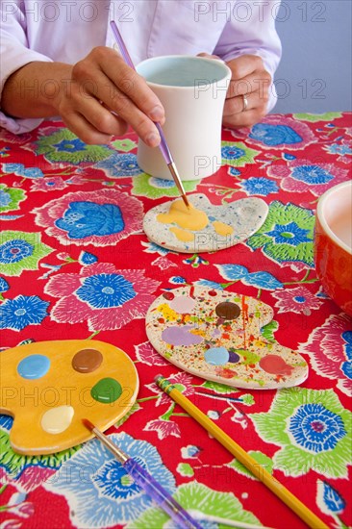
- longest extent of the palette with colored paint dots seen at x=221, y=338 (mm): 119
- larger physical object the white ceramic mug seen at x=187, y=113 or the paintbrush seen at x=160, y=130: paintbrush
- the palette with colored paint dots seen at x=221, y=338 / the paintbrush seen at x=160, y=130 distance (mm): 224
